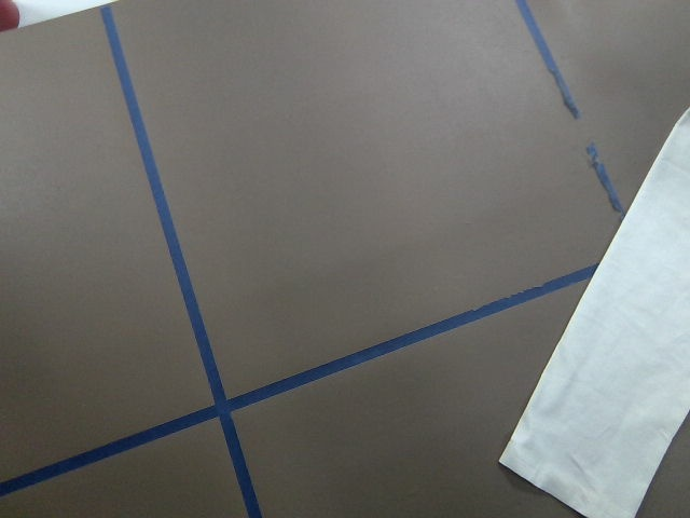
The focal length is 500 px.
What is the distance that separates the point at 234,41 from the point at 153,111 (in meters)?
0.104

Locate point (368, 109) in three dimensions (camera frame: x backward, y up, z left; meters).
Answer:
(-0.479, 0.146, -0.022)

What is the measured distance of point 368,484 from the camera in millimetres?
410

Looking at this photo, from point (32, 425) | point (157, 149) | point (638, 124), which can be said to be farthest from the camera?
point (638, 124)

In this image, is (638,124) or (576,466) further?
(638,124)

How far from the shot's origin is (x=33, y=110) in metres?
0.456

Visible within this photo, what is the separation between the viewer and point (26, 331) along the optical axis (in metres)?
0.416

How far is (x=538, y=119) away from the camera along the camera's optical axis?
0.490 metres

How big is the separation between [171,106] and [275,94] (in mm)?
96

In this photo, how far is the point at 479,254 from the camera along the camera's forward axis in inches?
17.99

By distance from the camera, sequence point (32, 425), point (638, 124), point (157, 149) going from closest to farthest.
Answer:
point (32, 425)
point (157, 149)
point (638, 124)

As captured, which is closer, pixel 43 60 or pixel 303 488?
pixel 303 488

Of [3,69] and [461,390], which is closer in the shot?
[461,390]

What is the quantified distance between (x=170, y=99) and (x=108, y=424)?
291 mm

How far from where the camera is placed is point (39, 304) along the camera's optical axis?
421mm

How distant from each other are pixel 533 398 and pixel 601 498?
0.316ft

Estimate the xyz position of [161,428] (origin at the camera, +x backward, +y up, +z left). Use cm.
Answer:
(-40.8, -13.6, 15.0)

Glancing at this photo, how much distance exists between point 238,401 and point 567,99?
0.422 meters

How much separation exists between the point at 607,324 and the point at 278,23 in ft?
1.379

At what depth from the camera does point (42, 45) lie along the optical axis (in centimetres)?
47.0

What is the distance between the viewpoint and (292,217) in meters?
0.452

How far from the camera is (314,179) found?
0.461 meters

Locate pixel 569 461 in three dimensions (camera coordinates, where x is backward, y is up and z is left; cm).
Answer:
(-42.3, -16.8, -18.9)
